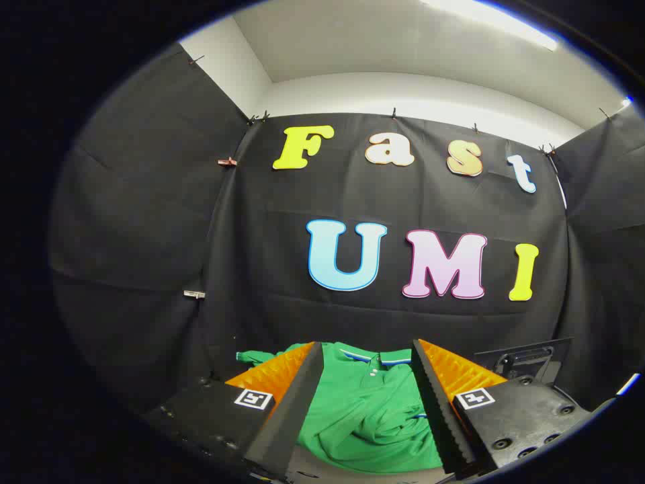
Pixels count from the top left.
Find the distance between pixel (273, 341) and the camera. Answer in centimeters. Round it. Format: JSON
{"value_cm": 91}

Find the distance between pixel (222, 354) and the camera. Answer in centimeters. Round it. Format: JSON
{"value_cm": 92}

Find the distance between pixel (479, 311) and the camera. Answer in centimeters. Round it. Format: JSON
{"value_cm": 74}

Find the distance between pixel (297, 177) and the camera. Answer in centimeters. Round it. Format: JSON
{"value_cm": 104}

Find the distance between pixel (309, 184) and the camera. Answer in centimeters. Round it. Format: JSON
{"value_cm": 102}

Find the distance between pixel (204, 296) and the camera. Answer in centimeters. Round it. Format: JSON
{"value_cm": 97}

